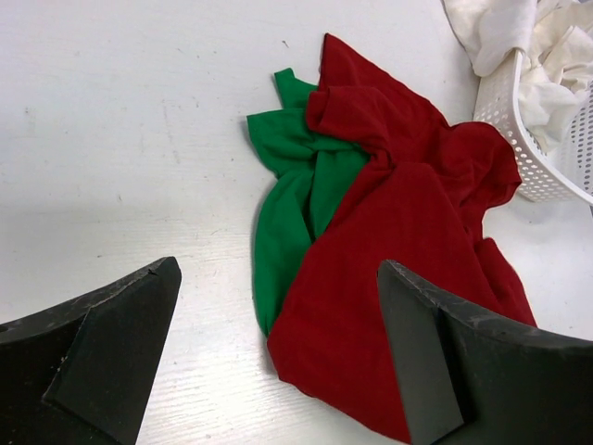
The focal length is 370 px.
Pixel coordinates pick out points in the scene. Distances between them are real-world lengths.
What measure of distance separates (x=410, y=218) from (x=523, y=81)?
0.357 m

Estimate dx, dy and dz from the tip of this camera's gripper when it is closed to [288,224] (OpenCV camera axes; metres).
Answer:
(0.004, -0.018, 0.203)

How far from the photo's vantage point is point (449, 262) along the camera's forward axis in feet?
1.144

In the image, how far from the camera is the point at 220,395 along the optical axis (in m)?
0.319

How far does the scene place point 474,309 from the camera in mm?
92

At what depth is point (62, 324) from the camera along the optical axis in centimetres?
8.0

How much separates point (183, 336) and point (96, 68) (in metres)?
0.254

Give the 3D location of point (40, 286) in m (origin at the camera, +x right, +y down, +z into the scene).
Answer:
(-0.192, 0.046, 0.278)

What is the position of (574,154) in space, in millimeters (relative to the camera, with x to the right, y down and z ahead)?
(486, -123, 615)

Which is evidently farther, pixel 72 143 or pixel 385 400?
pixel 385 400

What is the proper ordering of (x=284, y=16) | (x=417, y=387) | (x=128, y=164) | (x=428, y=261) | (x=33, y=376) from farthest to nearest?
(x=284, y=16), (x=428, y=261), (x=128, y=164), (x=417, y=387), (x=33, y=376)

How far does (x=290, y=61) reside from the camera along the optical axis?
422 millimetres

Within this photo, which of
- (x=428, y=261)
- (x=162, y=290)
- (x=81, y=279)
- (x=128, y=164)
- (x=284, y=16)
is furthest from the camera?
(x=284, y=16)

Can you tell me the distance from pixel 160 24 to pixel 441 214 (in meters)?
0.338

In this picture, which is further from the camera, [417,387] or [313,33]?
[313,33]

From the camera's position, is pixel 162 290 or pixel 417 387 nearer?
pixel 417 387

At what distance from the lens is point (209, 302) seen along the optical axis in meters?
0.331

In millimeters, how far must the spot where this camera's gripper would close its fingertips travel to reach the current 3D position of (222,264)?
203

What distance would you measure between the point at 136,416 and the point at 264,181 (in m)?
0.288

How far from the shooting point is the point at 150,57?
34.9 centimetres

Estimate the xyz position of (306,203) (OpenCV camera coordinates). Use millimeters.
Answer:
(17, -23, 374)

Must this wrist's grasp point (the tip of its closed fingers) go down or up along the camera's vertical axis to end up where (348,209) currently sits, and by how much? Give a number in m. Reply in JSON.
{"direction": "up", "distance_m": 0.033}

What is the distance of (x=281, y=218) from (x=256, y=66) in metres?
0.177

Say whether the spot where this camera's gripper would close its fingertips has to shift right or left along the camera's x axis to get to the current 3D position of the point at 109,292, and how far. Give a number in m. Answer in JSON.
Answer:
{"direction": "left", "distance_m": 0.046}

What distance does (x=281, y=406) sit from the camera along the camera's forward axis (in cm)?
34.1

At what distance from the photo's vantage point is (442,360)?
0.086 metres
